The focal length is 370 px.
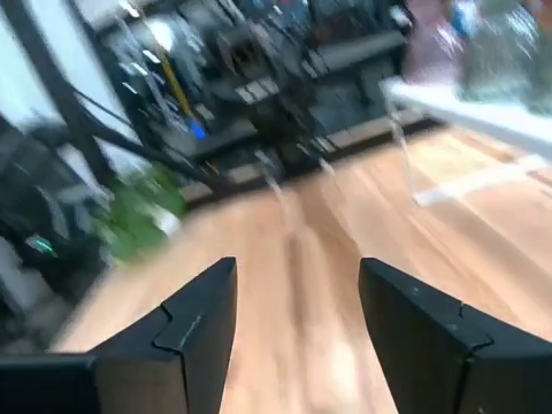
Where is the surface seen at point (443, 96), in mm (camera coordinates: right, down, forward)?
(143, -95, 320)

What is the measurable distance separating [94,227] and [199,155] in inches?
17.80

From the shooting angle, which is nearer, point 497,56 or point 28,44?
point 497,56

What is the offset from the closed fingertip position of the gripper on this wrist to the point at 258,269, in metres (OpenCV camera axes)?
(-0.032, 0.062, 0.371)

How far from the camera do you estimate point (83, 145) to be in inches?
27.05

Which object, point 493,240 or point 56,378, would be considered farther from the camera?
point 493,240

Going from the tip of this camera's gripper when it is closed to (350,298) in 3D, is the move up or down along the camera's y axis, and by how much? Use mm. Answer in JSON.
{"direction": "down", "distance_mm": 72}

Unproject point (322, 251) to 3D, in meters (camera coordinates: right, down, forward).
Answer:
(0.058, 0.055, 0.467)

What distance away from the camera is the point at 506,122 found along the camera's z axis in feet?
0.729

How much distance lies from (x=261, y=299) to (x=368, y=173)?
327 millimetres

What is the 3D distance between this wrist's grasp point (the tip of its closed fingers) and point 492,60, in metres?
0.238

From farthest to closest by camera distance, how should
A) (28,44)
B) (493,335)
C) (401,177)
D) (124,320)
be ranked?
(28,44) > (401,177) > (124,320) > (493,335)

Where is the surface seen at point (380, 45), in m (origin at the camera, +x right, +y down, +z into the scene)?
(0.308, -0.479, 1.105)

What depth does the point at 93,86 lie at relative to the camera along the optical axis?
3175 millimetres

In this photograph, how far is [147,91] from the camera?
131.88 inches

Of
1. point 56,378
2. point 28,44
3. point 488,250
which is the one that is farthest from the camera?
point 28,44

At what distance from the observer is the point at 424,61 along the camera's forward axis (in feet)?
1.296

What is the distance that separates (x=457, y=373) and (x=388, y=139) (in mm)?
706

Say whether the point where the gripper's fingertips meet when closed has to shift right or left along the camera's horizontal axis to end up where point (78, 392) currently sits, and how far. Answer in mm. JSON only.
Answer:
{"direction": "left", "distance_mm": 27}

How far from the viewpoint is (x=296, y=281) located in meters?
0.428

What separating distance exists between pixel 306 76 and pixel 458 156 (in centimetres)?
26.4

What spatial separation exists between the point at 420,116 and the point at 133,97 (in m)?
3.139

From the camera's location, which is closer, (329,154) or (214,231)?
(214,231)

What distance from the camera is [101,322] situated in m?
0.494

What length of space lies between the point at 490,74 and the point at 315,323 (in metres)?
0.251

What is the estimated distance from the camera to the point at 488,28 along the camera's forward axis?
260mm

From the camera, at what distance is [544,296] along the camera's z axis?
29.4 cm
